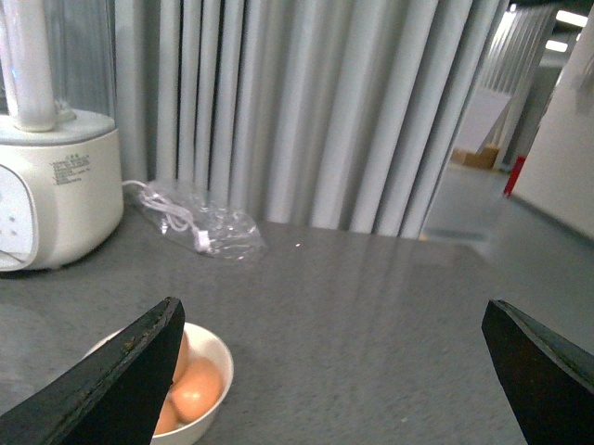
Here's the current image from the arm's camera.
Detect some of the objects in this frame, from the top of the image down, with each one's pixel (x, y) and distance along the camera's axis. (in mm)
- clear plastic bag: [185, 214]; 615 mm
- white cable: [179, 218]; 617 mm
- white bowl: [202, 342]; 341 mm
- orange egg: [200, 388]; 293 mm

